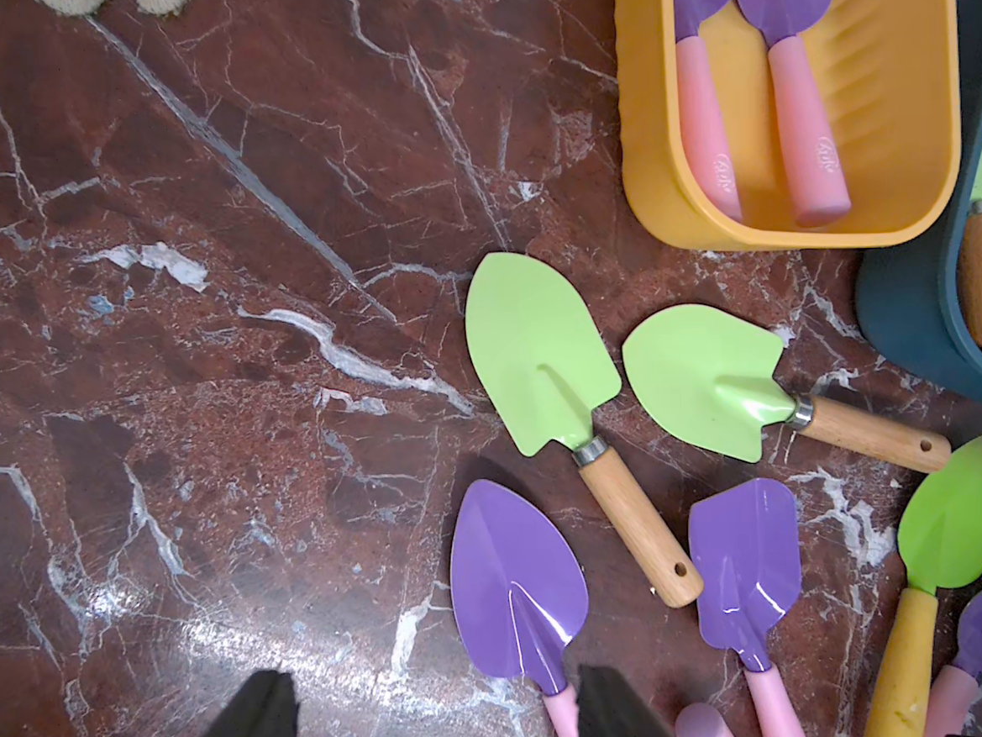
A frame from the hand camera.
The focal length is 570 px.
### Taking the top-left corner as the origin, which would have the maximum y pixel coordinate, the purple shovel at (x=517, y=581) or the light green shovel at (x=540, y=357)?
The purple shovel

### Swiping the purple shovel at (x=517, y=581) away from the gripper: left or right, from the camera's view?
Right

